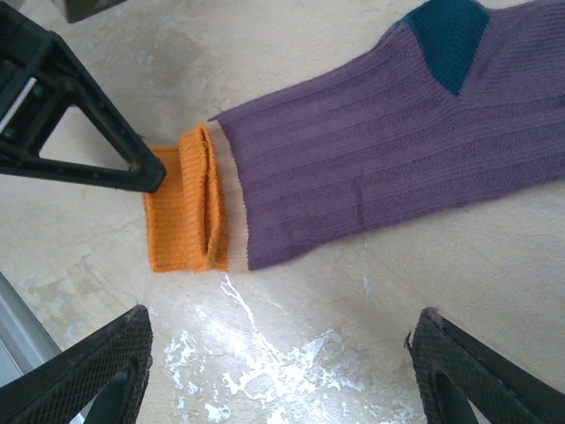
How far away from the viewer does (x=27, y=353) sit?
22.2cm

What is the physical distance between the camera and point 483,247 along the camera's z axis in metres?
0.15

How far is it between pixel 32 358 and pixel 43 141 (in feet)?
0.47

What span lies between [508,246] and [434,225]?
3.0 centimetres

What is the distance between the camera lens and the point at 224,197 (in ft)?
0.65

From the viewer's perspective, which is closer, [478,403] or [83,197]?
[478,403]

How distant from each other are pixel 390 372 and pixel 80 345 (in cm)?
12.7

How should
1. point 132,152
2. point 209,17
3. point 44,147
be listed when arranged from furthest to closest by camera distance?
point 44,147
point 209,17
point 132,152

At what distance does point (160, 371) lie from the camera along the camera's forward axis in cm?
18.9

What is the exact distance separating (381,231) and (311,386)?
0.08m

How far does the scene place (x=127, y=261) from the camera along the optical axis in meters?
0.21

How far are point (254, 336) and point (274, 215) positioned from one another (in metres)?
0.06

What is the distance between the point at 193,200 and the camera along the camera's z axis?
17.5cm

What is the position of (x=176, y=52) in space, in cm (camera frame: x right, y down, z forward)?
(-7.3, -11.0, 24.2)

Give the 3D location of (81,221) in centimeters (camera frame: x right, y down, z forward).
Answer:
(-13.6, 0.8, 23.6)

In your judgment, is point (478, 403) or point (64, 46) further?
point (64, 46)

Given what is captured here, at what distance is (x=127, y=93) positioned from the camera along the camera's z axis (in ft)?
0.82

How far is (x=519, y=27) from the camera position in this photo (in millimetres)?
154

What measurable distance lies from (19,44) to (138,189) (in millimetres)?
77

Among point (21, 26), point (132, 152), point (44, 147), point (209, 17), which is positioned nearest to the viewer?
point (21, 26)

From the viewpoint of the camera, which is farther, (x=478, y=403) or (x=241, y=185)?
(x=241, y=185)

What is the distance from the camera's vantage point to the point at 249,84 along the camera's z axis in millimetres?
214

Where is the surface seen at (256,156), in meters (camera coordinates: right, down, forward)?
(-0.013, -0.029, 0.189)
